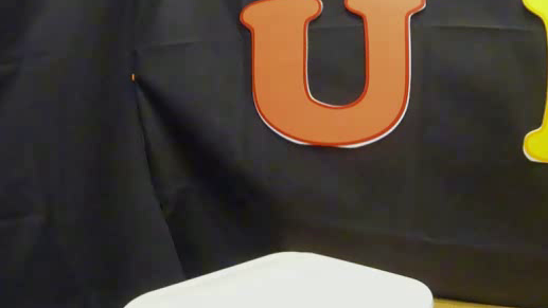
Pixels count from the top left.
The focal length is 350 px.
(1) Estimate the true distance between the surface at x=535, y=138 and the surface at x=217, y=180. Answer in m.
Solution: My estimate is 0.540 m.
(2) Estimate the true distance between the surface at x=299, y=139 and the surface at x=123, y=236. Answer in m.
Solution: My estimate is 0.468 m.
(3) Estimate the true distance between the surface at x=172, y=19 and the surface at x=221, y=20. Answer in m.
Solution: My estimate is 0.128 m.
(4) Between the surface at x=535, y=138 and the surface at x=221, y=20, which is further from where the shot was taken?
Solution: I think the surface at x=221, y=20.
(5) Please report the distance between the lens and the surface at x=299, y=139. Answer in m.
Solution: 0.525 m or so.
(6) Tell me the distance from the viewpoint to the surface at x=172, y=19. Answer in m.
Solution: Approximately 0.618 m.
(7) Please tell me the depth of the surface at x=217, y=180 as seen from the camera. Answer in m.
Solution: That's 0.639 m.
